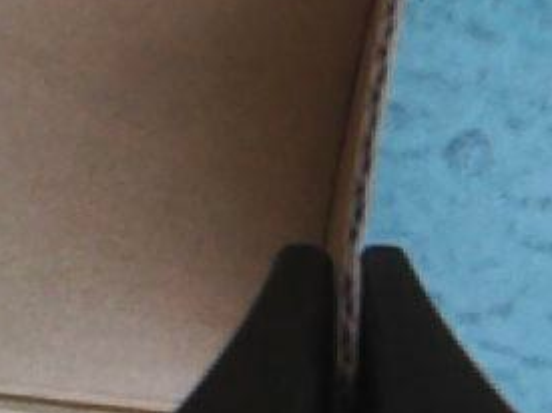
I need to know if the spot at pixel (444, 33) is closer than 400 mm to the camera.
yes
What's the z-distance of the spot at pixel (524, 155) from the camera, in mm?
From where the picture was taken, the spot at pixel (524, 155) is about 192 mm away.
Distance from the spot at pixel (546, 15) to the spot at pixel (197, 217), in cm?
The Euclidean distance from the spot at pixel (197, 217) to the spot at pixel (546, 15) measures 7.7 cm.
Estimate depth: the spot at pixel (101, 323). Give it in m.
In this image, the depth of the spot at pixel (101, 323) is roughly 0.179 m.
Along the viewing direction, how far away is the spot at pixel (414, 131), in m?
The estimated depth of the spot at pixel (414, 131) from the camera is 0.185 m.
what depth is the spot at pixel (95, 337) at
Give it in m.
The depth of the spot at pixel (95, 337) is 0.179 m.
